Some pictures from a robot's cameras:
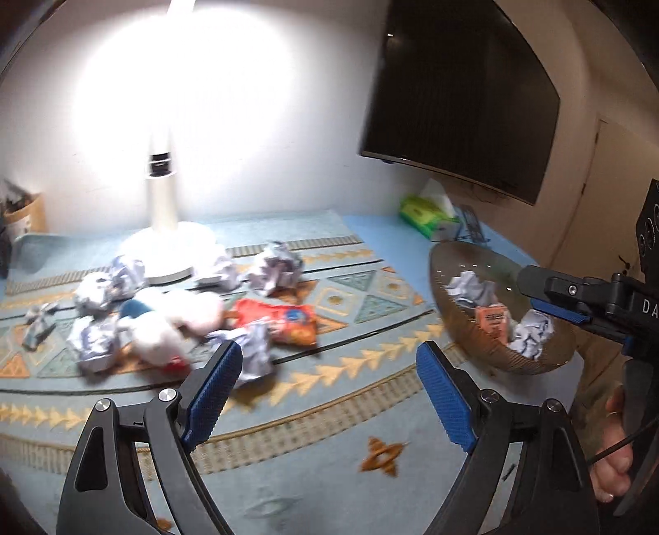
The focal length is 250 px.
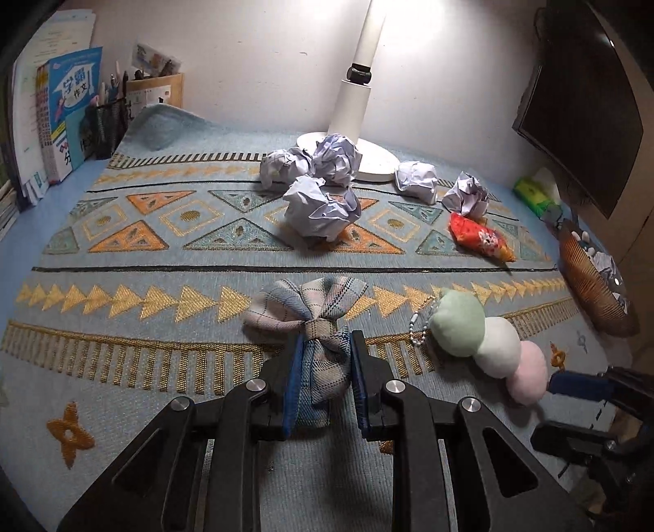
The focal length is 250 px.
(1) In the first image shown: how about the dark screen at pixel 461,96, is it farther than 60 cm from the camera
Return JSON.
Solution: {"answer": false}
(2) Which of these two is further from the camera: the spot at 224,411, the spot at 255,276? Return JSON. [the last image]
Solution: {"answer": "spot at 255,276"}
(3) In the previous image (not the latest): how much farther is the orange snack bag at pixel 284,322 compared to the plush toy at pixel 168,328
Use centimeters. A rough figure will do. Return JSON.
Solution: {"answer_cm": 7}
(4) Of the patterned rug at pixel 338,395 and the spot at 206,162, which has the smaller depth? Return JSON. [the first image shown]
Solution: {"answer": "patterned rug at pixel 338,395"}
